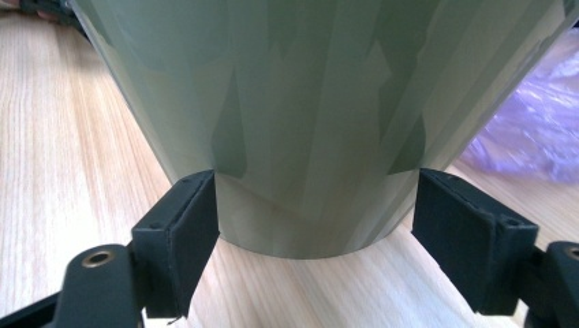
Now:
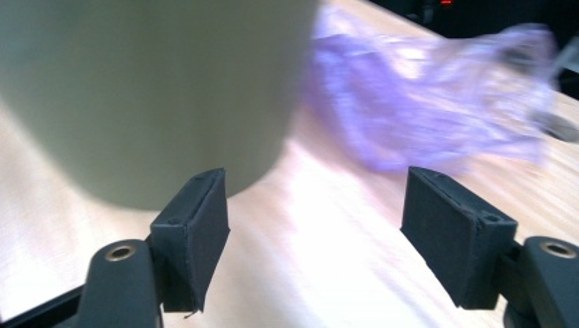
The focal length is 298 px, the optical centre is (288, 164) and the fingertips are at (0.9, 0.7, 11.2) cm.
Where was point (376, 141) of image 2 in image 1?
[493, 139]
